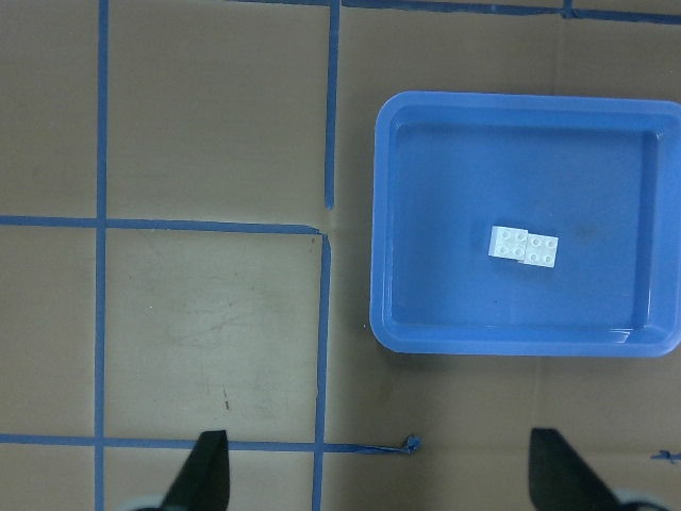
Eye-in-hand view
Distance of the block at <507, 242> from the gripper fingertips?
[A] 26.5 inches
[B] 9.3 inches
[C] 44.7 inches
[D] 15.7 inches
[D]
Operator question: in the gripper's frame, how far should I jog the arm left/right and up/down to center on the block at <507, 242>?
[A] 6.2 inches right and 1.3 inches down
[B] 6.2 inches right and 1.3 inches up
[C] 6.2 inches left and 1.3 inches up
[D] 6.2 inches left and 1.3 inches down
[B]
